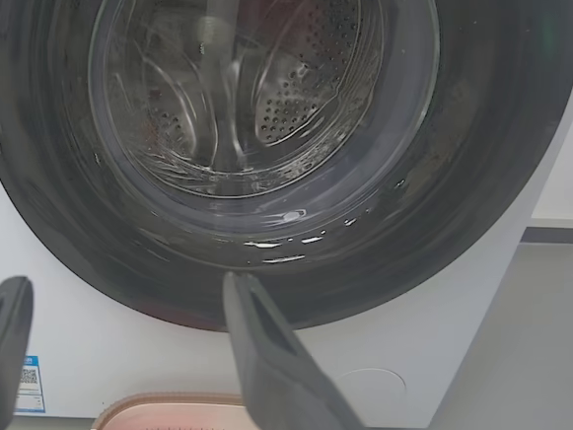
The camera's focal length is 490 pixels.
For the spot at pixel (x=552, y=283) and the spot at pixel (x=504, y=111), whose distance to the camera is larger?
Answer:
The spot at pixel (x=552, y=283)
For the spot at pixel (x=505, y=300) and the spot at pixel (x=380, y=266), whose distance to the camera is larger?
Answer:
The spot at pixel (x=505, y=300)
For the spot at pixel (x=148, y=353) and the door at (x=489, y=111), whose distance to the camera is larger?
Answer:
The spot at pixel (x=148, y=353)
Estimate the distance between the camera and the spot at pixel (x=266, y=65). (Unit: centimeters) A rough figure will do.
Answer:
Roughly 49 cm
Guess how far the spot at pixel (x=349, y=278) is from the lens. (Unit: centimeters) A rough figure will do.
Answer:
Roughly 50 cm
How far is it from the spot at pixel (x=349, y=278) over to the door at (x=489, y=111) in centimeters? A rough figure will do.
Answer:
Roughly 18 cm
